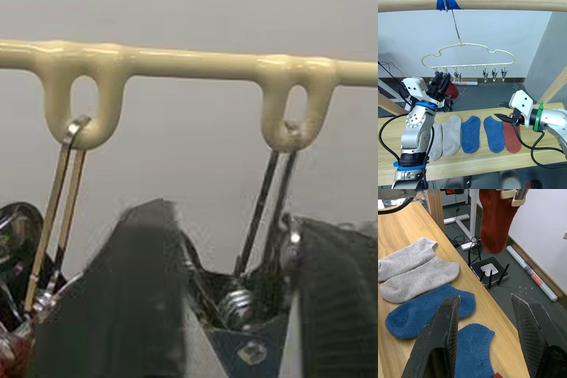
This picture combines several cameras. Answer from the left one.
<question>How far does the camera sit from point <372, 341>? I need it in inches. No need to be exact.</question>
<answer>Maybe 3 in.</answer>
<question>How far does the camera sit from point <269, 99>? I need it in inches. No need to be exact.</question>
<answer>Maybe 7 in.</answer>
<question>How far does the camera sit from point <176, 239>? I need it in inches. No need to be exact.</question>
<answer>Maybe 3 in.</answer>
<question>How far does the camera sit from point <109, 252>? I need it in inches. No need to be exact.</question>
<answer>Maybe 3 in.</answer>
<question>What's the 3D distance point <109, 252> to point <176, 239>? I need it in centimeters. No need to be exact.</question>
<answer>Roughly 1 cm in a straight line.</answer>
